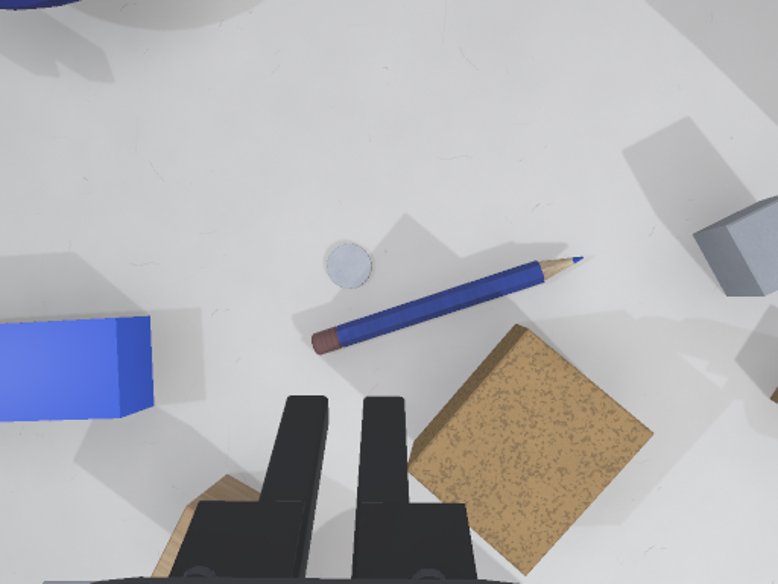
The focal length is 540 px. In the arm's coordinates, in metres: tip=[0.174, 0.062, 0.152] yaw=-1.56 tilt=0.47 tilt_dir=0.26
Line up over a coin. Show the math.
Coin: pixel (348, 266)
Going straight down, the gripper lands at: (391, 360)
Error right in the image ≈ -0.022 m
Error up in the image ≈ 0.044 m
Image right, in the arm's axes = (cos(yaw), sin(yaw)) = (cos(-1.56), sin(-1.56)) = (0.011, -1.000)
Image up, in the arm's axes = (-sin(yaw), cos(yaw)) = (1.000, 0.011)
Move = error right · image right + error up · image up = -0.022 · (0.011, -1.000) + 0.044 · (1.000, 0.011) = (0.044, 0.022) m
Goal = tip + move = (0.174, 0.062) + (0.044, 0.022) = (0.218, 0.084) m
Length of the move = √(0.044² + 0.022²) = 0.049 m
Lined up to begin with (within 0.02 m)? 0.049 ≥ 0.02, so no
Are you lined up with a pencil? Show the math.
Pencil: pixel (438, 304)
Going straight down, the gripper lands at: (391, 360)
Error right in the image ≈ 0.021 m
Error up in the image ≈ 0.027 m
Image right, in the arm's axes = (cos(yaw), sin(yaw)) = (cos(-1.56), sin(-1.56)) = (0.011, -1.000)
Image up, in the arm's axes = (-sin(yaw), cos(yaw)) = (1.000, 0.011)
Move = error right · image right + error up · image up = 0.021 · (0.011, -1.000) + 0.027 · (1.000, 0.011) = (0.027, -0.021) m
Goal = tip + move = (0.174, 0.062) + (0.027, -0.021) = (0.201, 0.041) m
Length of the move = √(0.027² + (-0.021)²) = 0.034 m
Lined up (within 0.02 m)? 0.034 ≥ 0.02, so no
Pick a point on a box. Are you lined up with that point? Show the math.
Box: pixel (524, 447)
Going straight down, the gripper lands at: (391, 360)
Error right in the image ≈ 0.056 m
Error up in the image ≈ -0.026 m
Image right, in the arm's axes = (cos(yaw), sin(yaw)) = (cos(-1.56), sin(-1.56)) = (0.011, -1.000)
Image up, in the arm's axes = (-sin(yaw), cos(yaw)) = (1.000, 0.011)
Move = error right · image right + error up · image up = 0.056 · (0.011, -1.000) + (-0.026) · (1.000, 0.011) = (-0.025, -0.056) m
Goal = tip + move = (0.174, 0.062) + (-0.025, -0.056) = (0.149, 0.006) m
Length of the move = √((-0.025)² + (-0.056)²) = 0.061 m
Lined up (within 0.02 m)? 0.061 ≥ 0.02, so no
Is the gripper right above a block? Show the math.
Block: pixel (75, 368)
Going straight down, the gripper lands at: (391, 360)
Error right in the image ≈ -0.140 m
Error up in the image ≈ -0.004 m
Image right, in the arm's axes = (cos(yaw), sin(yaw)) = (cos(-1.56), sin(-1.56)) = (0.011, -1.000)
Image up, in the arm's axes = (-sin(yaw), cos(yaw)) = (1.000, 0.011)
Move = error right · image right + error up · image up = -0.140 · (0.011, -1.000) + (-0.004) · (1.000, 0.011) = (-0.006, 0.140) m
Goal = tip + move = (0.174, 0.062) + (-0.006, 0.140) = (0.168, 0.202) m
Length of the move = √((-0.006)² + 0.140²) = 0.140 m
Lined up (within 0.02 m)? 0.140 ≥ 0.02, so no
